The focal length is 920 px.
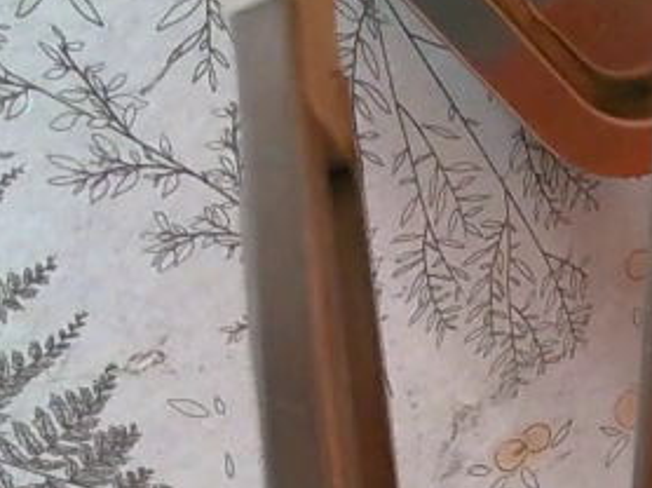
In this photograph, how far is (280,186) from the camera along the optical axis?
0.090 metres

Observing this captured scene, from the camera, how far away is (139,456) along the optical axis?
0.199m

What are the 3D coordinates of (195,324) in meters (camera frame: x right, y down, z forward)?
(-0.025, 0.016, 0.191)

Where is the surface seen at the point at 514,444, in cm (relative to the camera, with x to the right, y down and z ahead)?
(4.8, 5.1, 22.7)

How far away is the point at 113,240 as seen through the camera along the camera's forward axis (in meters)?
0.180

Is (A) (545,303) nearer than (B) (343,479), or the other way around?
(B) (343,479)

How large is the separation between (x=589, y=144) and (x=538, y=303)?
0.042 metres

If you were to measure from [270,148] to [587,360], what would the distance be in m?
0.155

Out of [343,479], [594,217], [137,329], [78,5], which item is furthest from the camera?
[594,217]

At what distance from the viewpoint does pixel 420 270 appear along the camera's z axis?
20.1 centimetres

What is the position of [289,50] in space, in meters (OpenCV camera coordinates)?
(-0.003, -0.019, 0.094)

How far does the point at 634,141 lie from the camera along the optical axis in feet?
0.637

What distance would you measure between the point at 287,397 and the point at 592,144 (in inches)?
5.01

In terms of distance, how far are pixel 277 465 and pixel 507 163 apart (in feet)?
0.416

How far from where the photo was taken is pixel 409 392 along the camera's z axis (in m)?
0.212

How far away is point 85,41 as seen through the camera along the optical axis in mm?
166

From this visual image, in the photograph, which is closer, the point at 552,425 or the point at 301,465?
the point at 301,465

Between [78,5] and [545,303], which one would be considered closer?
[78,5]

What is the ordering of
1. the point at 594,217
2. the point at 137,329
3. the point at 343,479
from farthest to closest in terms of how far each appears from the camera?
the point at 594,217 > the point at 137,329 > the point at 343,479

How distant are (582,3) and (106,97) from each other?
0.097m

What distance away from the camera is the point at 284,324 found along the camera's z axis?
3.42 inches

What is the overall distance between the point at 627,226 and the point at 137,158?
11.3 cm

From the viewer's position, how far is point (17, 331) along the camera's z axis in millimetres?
182
